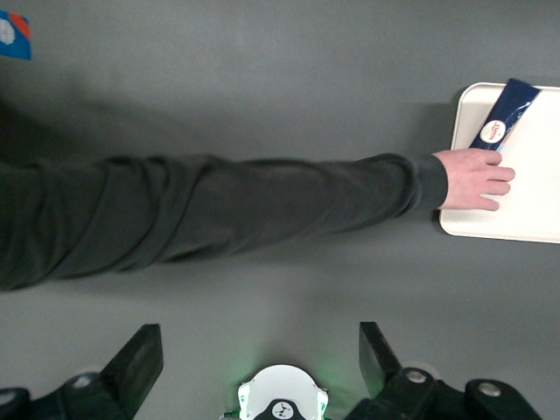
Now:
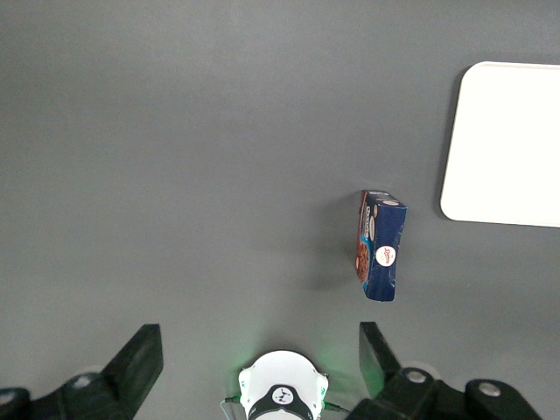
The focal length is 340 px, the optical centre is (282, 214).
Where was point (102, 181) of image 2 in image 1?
[101, 86]
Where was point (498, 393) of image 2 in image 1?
on the gripper
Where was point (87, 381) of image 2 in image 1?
on the gripper
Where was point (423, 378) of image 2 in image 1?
on the gripper
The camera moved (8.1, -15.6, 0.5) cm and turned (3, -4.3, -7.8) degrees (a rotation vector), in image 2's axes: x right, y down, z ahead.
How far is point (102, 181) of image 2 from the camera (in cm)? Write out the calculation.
In image 1: (101, 86)
Lens distortion: small
With the camera's turn undone = (101, 86) rotated by (-3, 4.3, 7.8) degrees = (152, 90)
Disparity in y = 90 - 181 = -91 px
Pixels from centre = 90 - 214 = -124 px
Depth = (focal length * move down - pixels from centre * move ahead) / disparity = (340 * (-15.6) - (-124) * 0.5) / (-91) = (-5304 - (-62)) / (-91) = -5242 / (-91) = 57.6 cm
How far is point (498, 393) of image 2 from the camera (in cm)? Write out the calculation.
In image 1: it moves with the camera, so can't triangulate
Estimated depth ~ 9.2 cm
